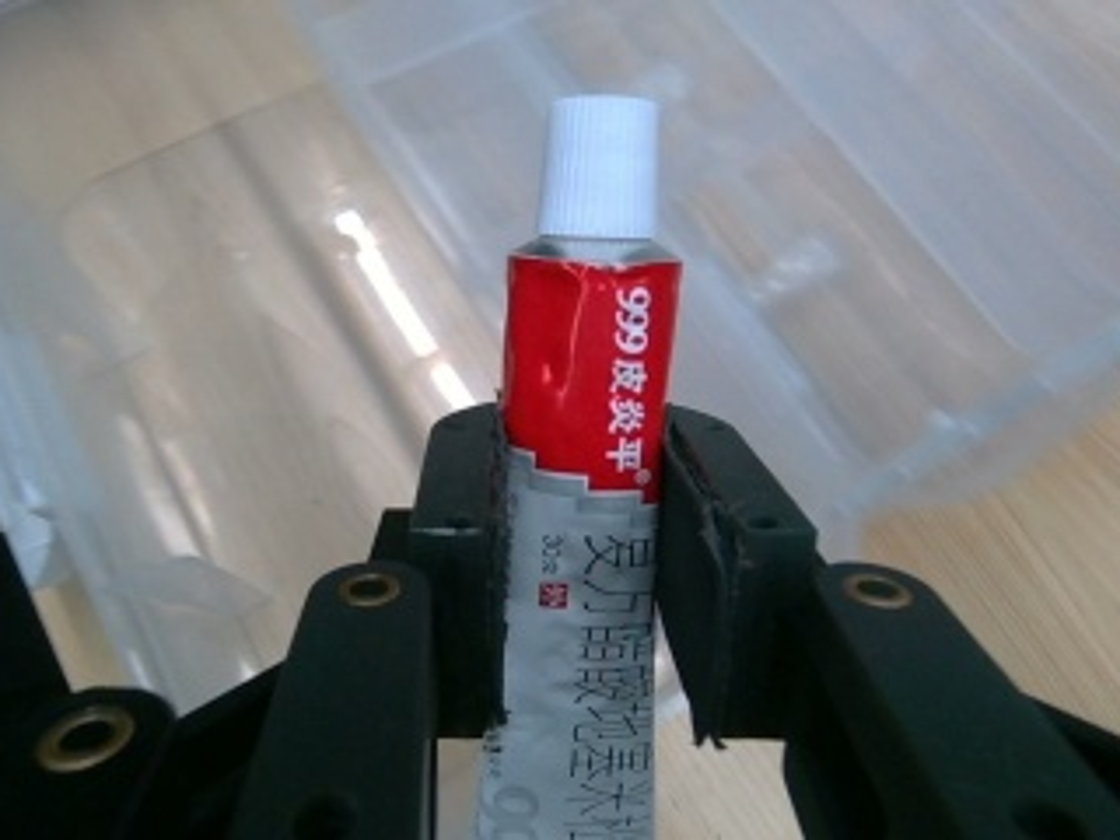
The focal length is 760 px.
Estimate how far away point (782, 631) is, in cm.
7.6
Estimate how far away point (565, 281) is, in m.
0.090
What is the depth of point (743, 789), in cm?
27.4
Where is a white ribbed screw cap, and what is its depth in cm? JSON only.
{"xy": [600, 166], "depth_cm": 9.3}
